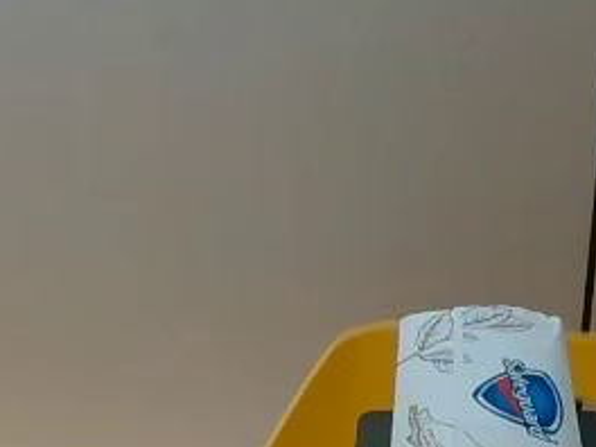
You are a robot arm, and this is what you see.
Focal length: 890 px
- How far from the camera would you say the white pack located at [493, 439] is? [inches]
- 5.8 inches.
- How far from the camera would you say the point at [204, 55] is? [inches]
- 15.1 inches.
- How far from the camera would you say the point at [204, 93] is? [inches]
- 15.3 inches.
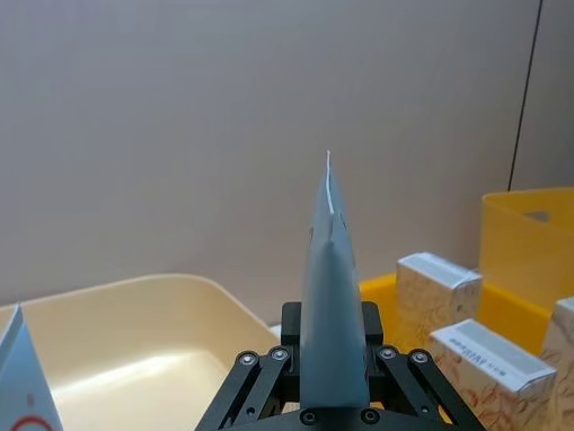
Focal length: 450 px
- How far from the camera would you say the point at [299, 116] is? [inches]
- 16.2 inches.
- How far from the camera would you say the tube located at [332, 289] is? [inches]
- 5.3 inches.
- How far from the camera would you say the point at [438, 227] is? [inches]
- 21.7 inches.
